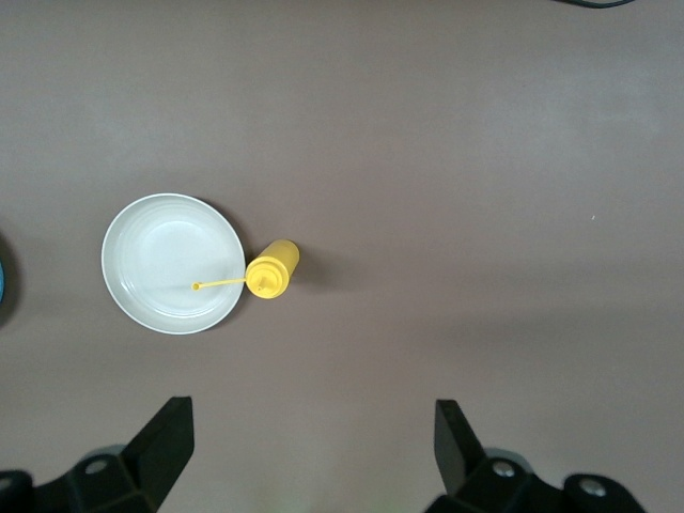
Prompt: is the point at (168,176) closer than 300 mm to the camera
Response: no

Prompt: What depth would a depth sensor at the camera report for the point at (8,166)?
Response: 566 mm

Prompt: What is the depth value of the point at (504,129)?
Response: 556 mm

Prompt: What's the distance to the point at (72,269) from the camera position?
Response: 593 mm

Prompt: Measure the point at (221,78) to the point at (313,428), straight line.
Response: 522 mm

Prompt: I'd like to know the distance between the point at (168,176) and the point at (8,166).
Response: 222 mm

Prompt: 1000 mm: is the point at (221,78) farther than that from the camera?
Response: no

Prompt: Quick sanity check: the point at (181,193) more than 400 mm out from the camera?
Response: yes

